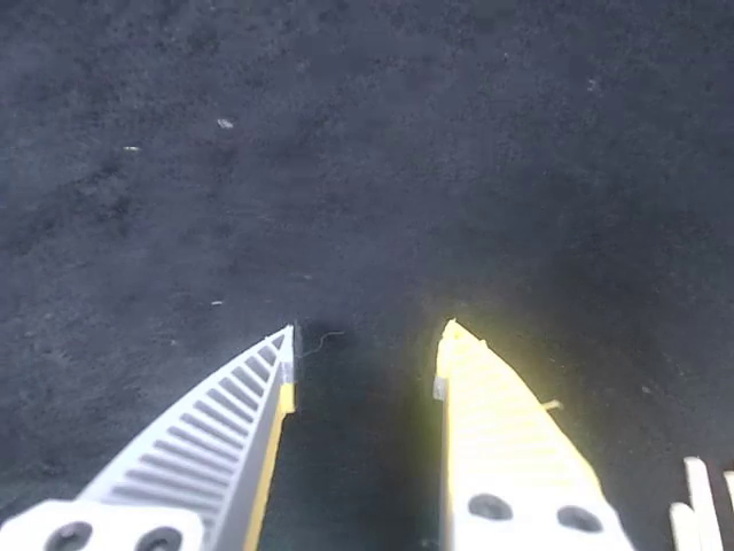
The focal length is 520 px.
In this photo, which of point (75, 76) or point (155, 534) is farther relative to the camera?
point (75, 76)

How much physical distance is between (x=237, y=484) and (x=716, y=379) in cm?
13.8

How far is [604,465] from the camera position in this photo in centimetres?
14.6

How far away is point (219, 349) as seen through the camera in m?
0.14

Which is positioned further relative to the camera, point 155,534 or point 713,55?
point 713,55

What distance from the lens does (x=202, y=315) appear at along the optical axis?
13.4 centimetres

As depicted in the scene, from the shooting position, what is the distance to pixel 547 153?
13.9cm

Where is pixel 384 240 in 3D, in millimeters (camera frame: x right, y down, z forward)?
(8, -7, 137)

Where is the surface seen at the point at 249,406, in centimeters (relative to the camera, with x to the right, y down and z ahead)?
(-1.9, 2.5, 9.5)

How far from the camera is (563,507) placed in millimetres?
75

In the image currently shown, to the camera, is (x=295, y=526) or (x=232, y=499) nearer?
(x=232, y=499)

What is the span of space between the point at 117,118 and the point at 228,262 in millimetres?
44

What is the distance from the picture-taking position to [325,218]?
0.444 ft

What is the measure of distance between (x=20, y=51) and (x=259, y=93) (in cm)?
5.9

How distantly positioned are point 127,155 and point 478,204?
91mm

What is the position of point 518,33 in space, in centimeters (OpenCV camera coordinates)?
(4.3, -6.1, 13.7)

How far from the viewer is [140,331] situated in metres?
0.13

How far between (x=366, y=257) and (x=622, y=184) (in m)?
0.07

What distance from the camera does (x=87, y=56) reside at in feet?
0.42

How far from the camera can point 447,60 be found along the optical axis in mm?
136
